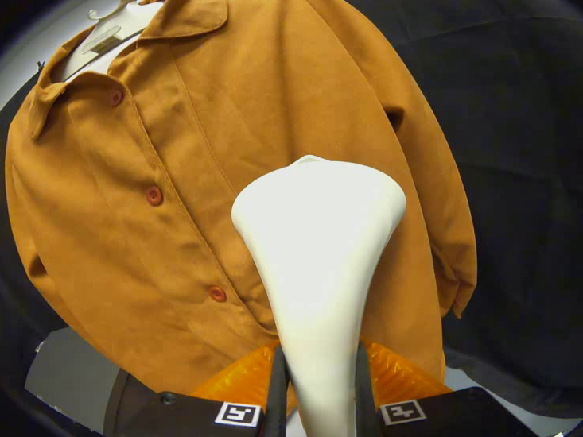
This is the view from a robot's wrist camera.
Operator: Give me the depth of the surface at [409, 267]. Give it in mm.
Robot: 200 millimetres.
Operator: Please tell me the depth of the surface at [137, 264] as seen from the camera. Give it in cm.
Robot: 19.8 centimetres.
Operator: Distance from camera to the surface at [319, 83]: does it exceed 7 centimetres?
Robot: Yes.
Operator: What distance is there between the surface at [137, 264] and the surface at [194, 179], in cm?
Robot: 10.4 centimetres.
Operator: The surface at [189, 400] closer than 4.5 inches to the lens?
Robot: Yes.
